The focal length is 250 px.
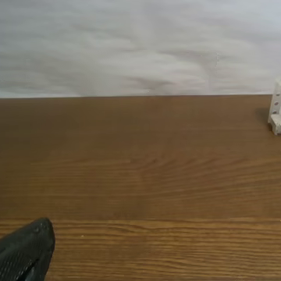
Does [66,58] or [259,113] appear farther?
[66,58]

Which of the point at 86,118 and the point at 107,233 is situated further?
the point at 86,118

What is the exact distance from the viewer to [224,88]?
596 millimetres

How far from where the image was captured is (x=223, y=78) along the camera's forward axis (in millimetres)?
583

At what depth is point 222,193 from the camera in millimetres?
339

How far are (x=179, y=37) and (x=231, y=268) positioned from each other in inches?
18.52

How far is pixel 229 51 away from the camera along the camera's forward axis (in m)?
0.55

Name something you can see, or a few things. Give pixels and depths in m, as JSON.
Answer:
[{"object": "white wall", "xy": [127, 39], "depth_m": 0.575}]

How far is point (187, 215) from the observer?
31.6 cm

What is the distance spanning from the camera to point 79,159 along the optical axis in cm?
44.5

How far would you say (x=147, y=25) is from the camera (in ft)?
1.81

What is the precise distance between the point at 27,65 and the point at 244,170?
22.09 inches

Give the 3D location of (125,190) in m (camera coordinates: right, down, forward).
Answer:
(-0.020, 0.071, 0.369)

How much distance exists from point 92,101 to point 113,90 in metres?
0.06

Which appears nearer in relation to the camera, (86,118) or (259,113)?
(259,113)

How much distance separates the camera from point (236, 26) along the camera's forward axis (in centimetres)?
51.8

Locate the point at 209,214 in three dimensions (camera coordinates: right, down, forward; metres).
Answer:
(0.088, 0.094, 0.313)

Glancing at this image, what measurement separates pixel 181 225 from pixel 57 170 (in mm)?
224
